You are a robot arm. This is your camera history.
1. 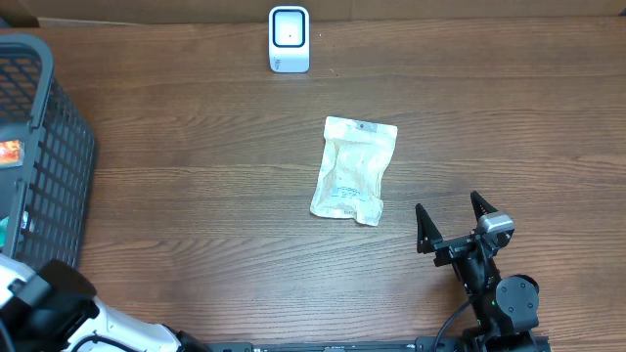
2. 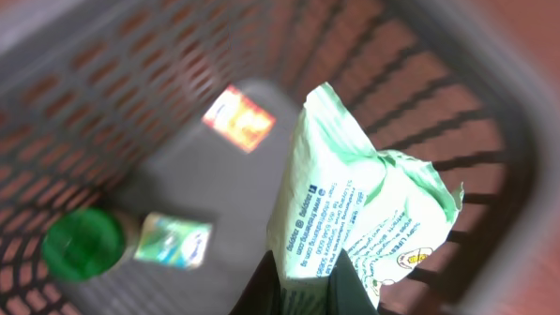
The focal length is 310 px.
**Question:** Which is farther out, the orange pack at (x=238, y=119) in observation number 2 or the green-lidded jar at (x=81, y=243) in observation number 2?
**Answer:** orange pack

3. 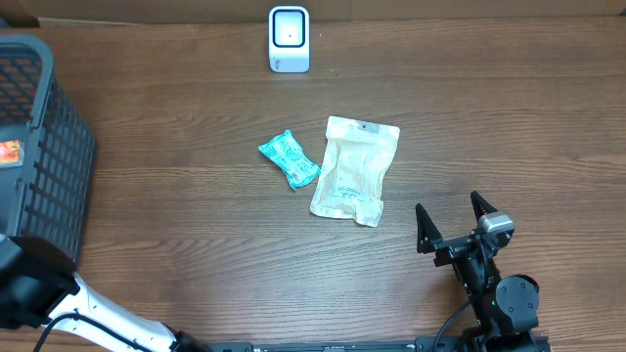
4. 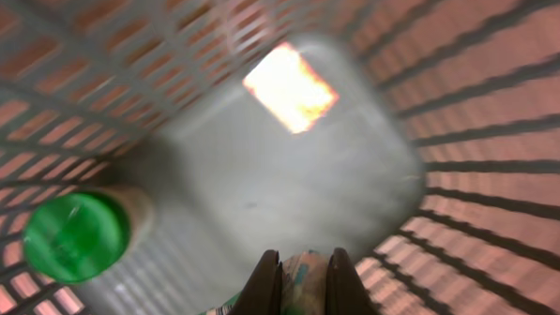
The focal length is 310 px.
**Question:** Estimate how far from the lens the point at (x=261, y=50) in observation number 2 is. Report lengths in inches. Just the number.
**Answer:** 14.3

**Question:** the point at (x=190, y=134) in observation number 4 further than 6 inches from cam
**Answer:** Yes.

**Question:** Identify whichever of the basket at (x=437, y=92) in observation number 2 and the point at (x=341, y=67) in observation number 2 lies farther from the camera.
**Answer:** point at (x=341, y=67) in observation number 2

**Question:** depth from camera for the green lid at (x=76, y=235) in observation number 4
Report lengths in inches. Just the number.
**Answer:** 9.0

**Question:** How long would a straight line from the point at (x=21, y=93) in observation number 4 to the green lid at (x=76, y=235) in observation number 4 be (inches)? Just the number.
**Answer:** 5.0

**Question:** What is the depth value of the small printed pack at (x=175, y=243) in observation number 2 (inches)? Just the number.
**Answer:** 14.4

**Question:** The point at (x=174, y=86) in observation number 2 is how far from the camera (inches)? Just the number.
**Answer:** 11.8

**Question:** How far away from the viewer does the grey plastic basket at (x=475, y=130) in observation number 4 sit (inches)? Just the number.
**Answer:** 9.5

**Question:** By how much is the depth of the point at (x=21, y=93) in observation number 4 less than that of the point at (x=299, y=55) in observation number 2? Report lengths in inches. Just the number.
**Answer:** 7.8

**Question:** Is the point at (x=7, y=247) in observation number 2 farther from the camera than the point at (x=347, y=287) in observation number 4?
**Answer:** Yes.

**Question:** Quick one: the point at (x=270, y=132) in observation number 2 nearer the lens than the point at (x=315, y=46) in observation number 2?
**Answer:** No.

